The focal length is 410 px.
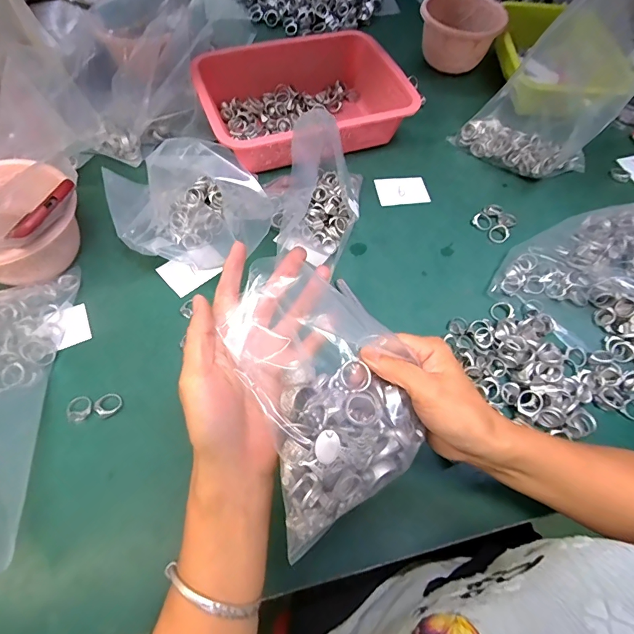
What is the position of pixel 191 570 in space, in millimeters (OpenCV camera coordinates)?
(-74, 149, 249)

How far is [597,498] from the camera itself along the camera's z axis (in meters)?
0.32

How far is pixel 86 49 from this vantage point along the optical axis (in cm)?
61.9

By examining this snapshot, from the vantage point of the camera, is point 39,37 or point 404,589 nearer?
point 404,589

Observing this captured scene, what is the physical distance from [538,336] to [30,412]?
552mm

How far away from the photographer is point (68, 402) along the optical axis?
425 mm

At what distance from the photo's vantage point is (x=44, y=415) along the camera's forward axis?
416 millimetres

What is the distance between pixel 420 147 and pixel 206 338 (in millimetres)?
557

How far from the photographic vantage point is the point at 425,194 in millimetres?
607

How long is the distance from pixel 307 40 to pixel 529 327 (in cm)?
59.5

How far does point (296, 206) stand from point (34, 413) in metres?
0.38

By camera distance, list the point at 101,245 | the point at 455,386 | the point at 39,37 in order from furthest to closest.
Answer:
1. the point at 39,37
2. the point at 101,245
3. the point at 455,386

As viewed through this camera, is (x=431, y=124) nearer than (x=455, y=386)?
No

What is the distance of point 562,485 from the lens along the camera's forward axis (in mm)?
313

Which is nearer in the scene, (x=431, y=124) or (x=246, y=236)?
(x=246, y=236)

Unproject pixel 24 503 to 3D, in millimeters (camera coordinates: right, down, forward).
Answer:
(-265, 169, 380)

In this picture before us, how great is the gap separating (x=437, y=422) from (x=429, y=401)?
0.054ft

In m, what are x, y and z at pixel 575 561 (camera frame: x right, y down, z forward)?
(0.145, 0.137, 0.240)

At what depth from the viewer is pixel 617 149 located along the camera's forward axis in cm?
67.6

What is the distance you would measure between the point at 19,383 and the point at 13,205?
0.754ft

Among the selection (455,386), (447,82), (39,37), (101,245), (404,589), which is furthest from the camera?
(447,82)

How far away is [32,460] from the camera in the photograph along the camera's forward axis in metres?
0.40

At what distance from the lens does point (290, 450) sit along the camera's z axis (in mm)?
257
